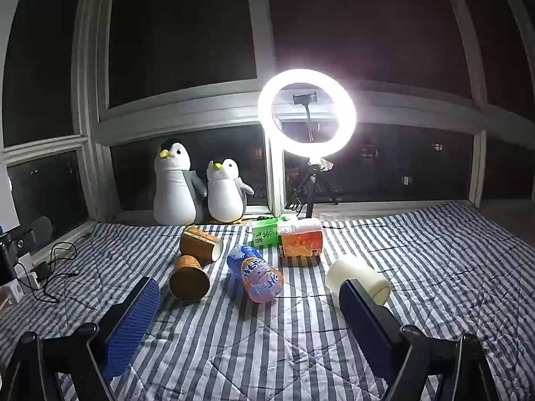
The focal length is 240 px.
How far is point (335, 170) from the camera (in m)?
0.81
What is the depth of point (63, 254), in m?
0.61
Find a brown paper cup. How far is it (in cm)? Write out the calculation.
Position in the image: (189, 282)
Edges: (172, 273), (210, 286)
Apparent span = √((210 − 172)² + (286 − 273)²) = 40 px
Actual span ≈ 7.3 cm
Distance = focal length × actual span ÷ apparent span = 240 × 7.3 ÷ 40 = 43.8 cm
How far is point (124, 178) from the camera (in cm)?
92.3
